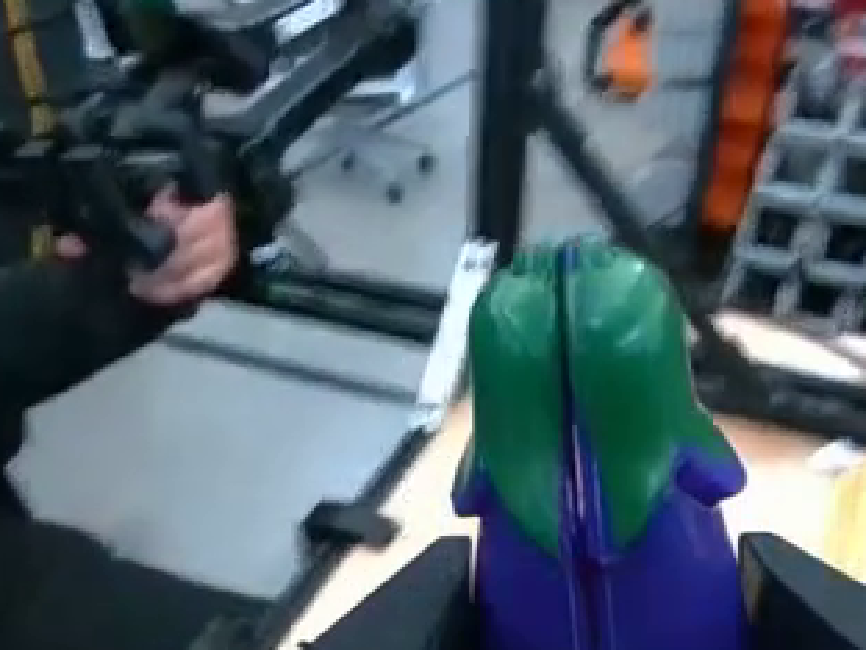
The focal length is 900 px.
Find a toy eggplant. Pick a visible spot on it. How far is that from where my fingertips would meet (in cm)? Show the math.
Where the fingertips would meet: pixel (605, 571), depth: about 10.9 cm
Toy eggplant: pixel (603, 468), depth: about 8.2 cm
Forward = object depth - fingertip depth = 8.2 - 10.9 = -2.7 cm
Right of the fingertips: about -0.3 cm
Down from the fingertips: about -1.4 cm
Distance = sqrt(forward^2 + right^2 + down^2) = sqrt((-2.7)^2 + (-0.3)^2 + (-1.4)^2) = 3.1 cm
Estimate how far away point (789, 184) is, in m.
2.222
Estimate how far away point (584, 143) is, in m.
0.644
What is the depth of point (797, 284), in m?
2.290
